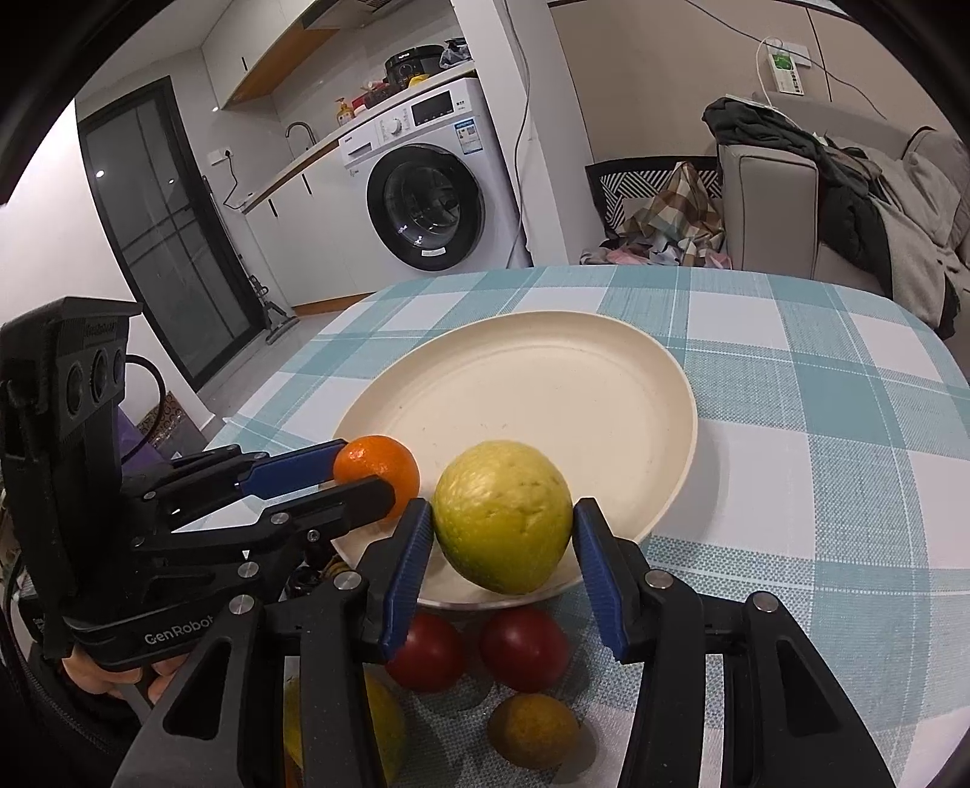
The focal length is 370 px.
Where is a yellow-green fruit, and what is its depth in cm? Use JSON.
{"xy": [503, 504], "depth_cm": 10.1}
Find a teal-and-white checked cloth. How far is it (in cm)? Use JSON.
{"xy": [793, 469], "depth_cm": 14.6}
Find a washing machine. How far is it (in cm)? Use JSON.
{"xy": [425, 165], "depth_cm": 103.7}
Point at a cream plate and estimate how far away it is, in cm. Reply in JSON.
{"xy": [581, 387], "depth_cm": 22.8}
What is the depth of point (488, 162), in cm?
99.3
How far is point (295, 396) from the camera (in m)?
0.352
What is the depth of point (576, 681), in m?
0.114
